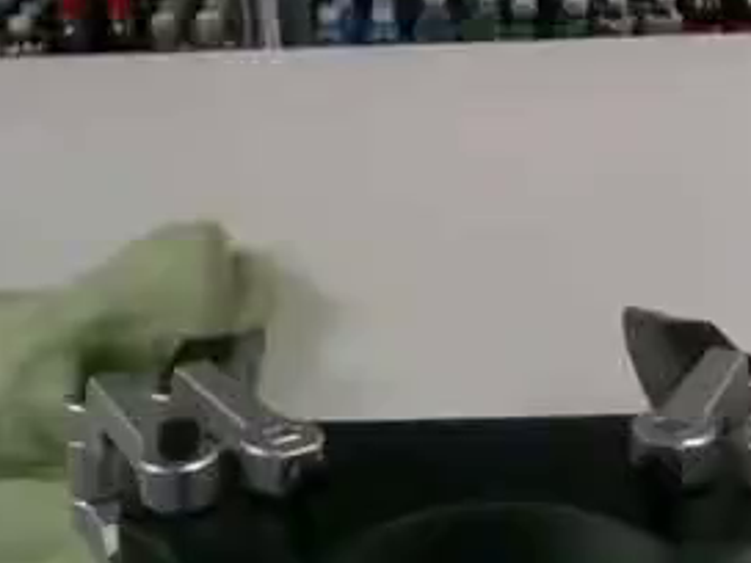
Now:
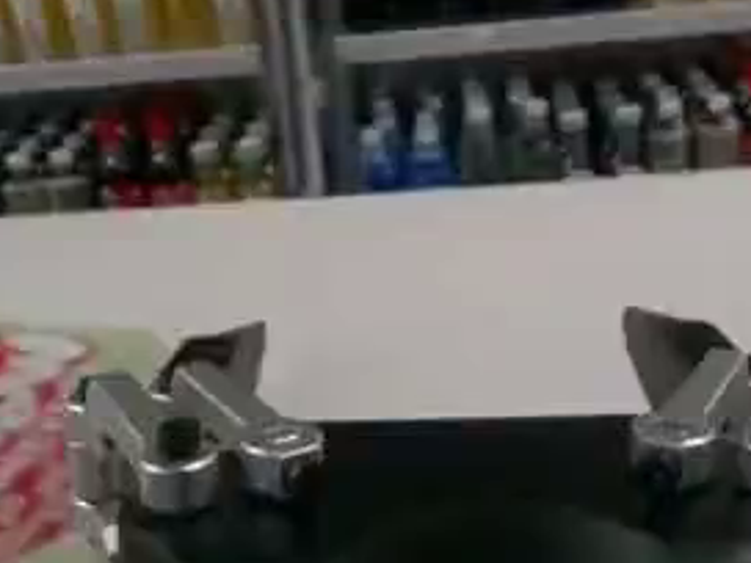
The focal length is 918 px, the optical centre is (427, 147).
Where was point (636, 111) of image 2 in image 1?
[585, 0]
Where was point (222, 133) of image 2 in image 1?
[180, 7]
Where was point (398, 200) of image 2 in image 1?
[360, 55]
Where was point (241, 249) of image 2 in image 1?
[215, 93]
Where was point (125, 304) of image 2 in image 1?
[109, 136]
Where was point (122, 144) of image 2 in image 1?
[81, 14]
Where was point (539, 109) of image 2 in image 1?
out of view
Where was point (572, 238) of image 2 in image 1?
[518, 91]
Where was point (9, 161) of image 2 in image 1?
out of view
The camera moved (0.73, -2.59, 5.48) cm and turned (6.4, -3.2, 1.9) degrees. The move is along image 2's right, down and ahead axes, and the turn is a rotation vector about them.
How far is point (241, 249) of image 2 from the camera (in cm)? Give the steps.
In image 1: (215, 93)
Lens distortion: small
Without the rotation = (215, 93) rotated by (-6.4, 3.2, -1.9) degrees = (268, 202)
Disparity in y = 202 - 249 = -47 px
Pixels from centre = 202 - 147 = 55 px
Depth = (focal length × move down - pixels from centre × move ahead) / disparity = (918 × (-2.59) - 55 × 5.48) / (-47) = (-2377.62 - 301.4) / (-47) = -2679.02 / (-47) = 57.0 cm
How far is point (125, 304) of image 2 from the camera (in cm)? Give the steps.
In image 1: (109, 136)
Lens distortion: small
Without the rotation = (109, 136) rotated by (-6.4, 3.2, -1.9) degrees = (165, 248)
Disparity in y = 248 - 304 = -56 px
Pixels from centre = 248 - 147 = 101 px
Depth = (focal length × move down - pixels from centre × move ahead) / disparity = (918 × (-2.59) - 101 × 5.48) / (-56) = (-2377.62 - 553.48) / (-56) = -2931.1 / (-56) = 52.3 cm
